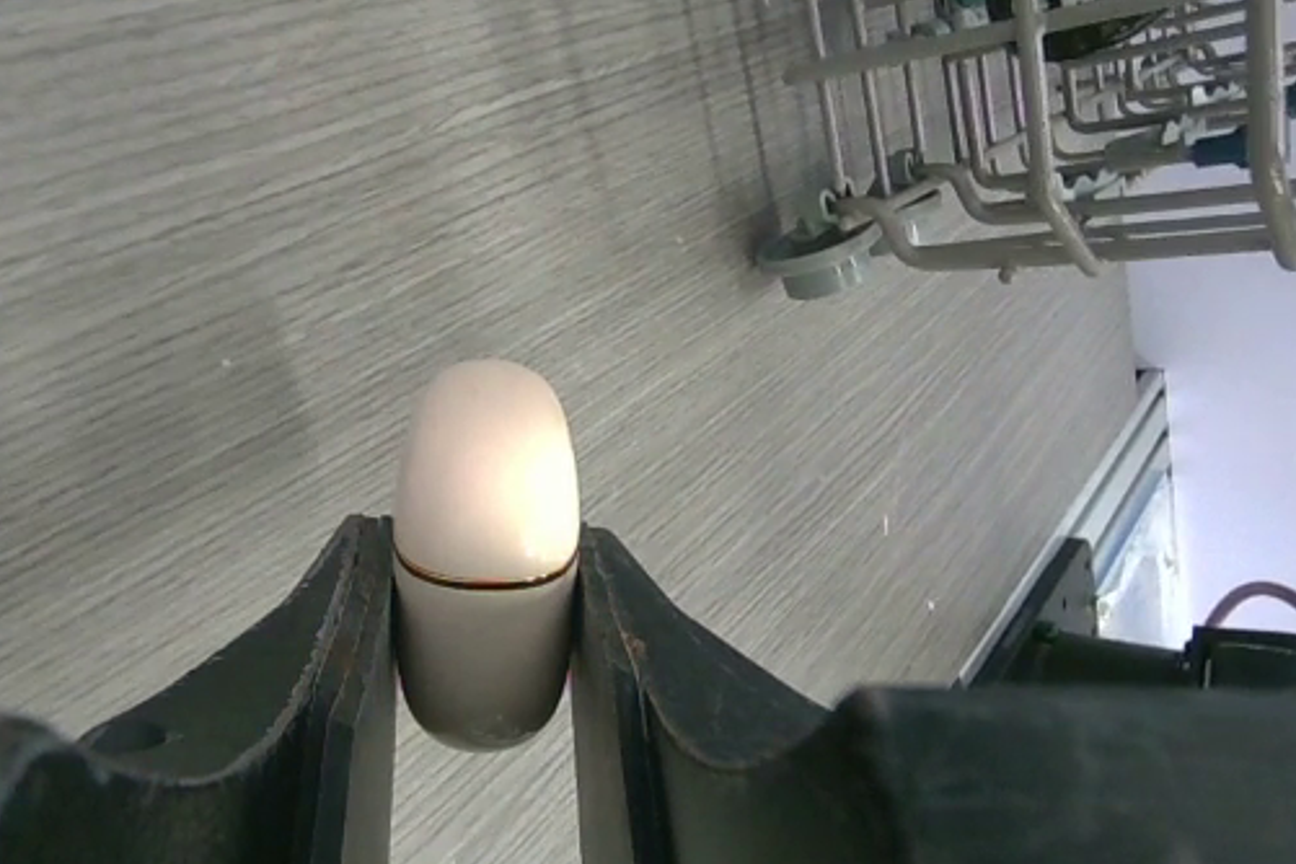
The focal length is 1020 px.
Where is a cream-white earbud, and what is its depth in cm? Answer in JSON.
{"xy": [490, 477], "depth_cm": 11.8}
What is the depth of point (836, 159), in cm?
32.6
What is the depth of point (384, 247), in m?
0.213
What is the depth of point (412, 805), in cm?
22.1
